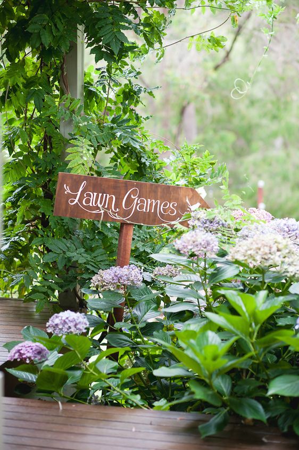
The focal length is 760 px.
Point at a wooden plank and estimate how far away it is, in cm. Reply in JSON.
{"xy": [123, 199], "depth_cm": 239.9}
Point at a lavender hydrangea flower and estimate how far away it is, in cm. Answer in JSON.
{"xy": [267, 253], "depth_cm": 198.8}
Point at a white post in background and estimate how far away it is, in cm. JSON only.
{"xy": [76, 91], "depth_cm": 280.4}
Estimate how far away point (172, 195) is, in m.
2.418
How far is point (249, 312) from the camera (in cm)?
190.5
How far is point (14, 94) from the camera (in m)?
2.654
